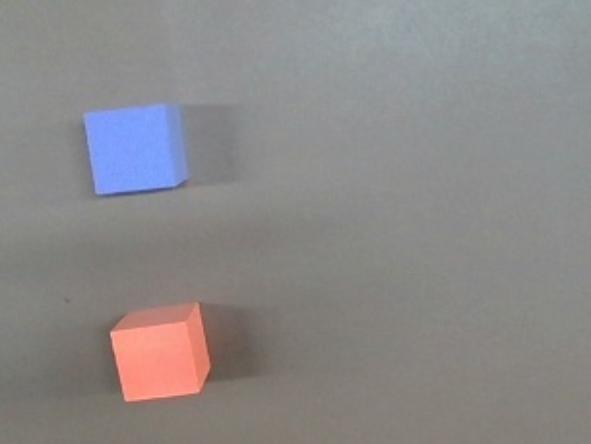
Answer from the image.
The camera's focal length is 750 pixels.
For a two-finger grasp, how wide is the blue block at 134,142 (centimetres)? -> Roughly 6.8 cm
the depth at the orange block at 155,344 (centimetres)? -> Roughly 59.2 cm
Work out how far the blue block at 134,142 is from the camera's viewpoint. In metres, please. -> Roughly 0.550 m
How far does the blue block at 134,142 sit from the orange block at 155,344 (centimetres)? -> Roughly 15.6 cm
